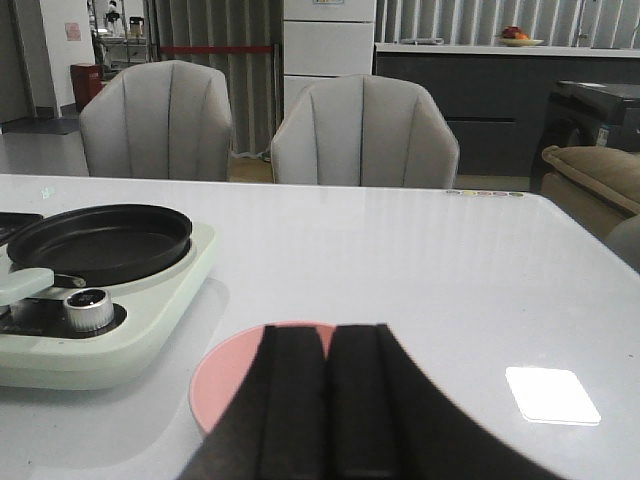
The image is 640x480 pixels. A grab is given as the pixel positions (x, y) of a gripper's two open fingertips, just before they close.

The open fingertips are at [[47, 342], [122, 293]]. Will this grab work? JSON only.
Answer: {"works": true}

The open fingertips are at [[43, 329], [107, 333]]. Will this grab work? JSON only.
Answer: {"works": false, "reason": "slips"}

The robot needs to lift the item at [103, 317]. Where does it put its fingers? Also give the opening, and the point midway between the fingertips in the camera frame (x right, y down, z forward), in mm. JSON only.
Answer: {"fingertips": [[48, 324], [128, 308]], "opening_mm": 55, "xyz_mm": [-173, 67, 378]}

